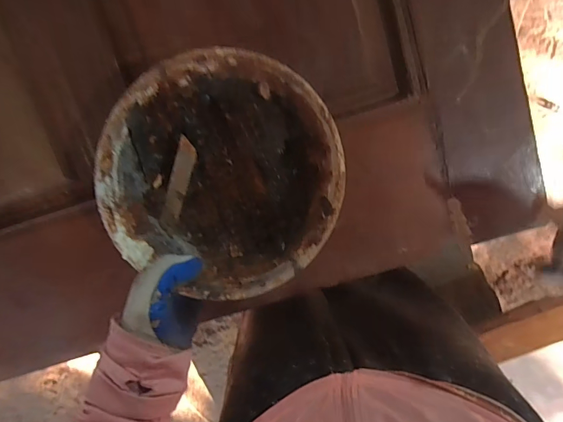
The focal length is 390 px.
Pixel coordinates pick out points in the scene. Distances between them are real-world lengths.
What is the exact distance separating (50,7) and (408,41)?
0.356 meters

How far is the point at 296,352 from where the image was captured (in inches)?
18.90

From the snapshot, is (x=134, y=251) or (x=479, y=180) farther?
(x=479, y=180)

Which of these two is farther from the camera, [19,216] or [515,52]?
[19,216]

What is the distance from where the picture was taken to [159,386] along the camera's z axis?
1.052 feet

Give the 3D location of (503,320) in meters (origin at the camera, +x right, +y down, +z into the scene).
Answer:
(0.587, 0.289, 1.066)

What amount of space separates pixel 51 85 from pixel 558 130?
4.143 ft

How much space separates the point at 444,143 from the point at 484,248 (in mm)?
943

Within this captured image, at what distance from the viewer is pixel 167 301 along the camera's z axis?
1.087 ft

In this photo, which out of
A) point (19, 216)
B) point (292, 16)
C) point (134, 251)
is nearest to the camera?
point (134, 251)

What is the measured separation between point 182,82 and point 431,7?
24.6 centimetres

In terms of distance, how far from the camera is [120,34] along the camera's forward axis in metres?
0.393

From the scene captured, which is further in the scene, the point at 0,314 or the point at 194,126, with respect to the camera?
the point at 0,314

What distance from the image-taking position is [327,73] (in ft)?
1.291

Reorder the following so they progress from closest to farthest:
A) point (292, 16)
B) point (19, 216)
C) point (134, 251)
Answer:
point (134, 251) → point (292, 16) → point (19, 216)

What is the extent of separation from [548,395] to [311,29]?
3.247 ft

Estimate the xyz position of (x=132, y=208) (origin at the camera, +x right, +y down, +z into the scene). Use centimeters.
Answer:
(-14.2, -0.2, 37.0)

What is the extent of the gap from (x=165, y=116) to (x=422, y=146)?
255mm

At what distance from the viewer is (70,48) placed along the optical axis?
1.289ft

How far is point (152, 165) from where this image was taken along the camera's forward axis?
14.99 inches

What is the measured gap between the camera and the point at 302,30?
0.385 meters

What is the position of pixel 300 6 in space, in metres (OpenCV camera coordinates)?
(0.018, -0.197, 0.380)

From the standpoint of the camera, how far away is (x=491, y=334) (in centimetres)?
96.9
